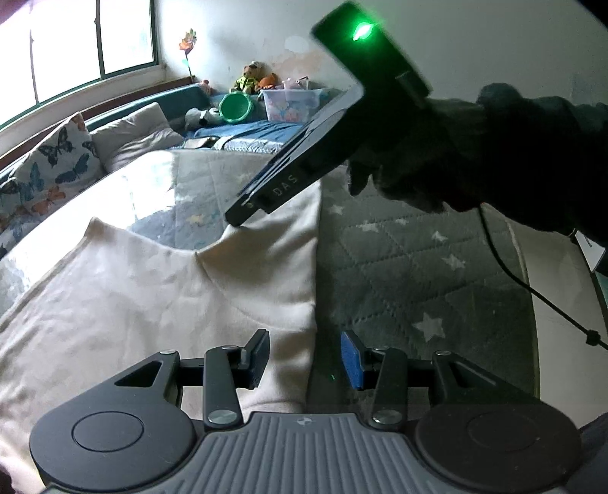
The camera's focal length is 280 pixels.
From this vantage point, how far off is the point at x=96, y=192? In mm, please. approx. 396 millimetres
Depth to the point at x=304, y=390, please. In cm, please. approx. 15 centimetres
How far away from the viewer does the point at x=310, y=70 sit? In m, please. approx. 1.65 metres
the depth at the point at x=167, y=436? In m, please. approx. 0.05 metres
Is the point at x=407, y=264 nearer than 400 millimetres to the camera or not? yes
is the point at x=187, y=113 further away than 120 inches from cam no
